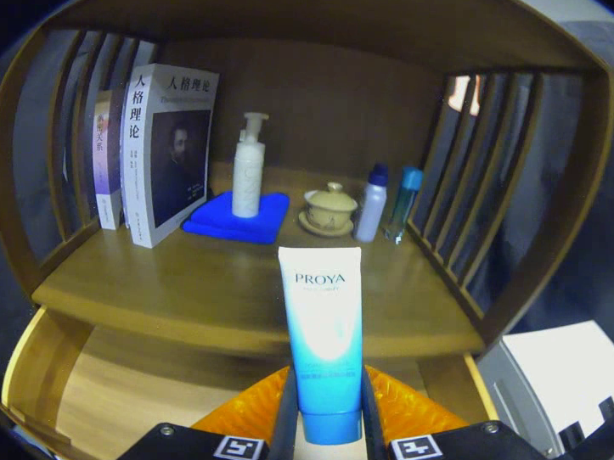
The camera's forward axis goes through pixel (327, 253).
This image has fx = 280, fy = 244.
1. If the camera's axes are x right, y down, z forward, what are the coordinates of the tube relative to the camera, in inches?
(-0.1, 1.7, 4.9)
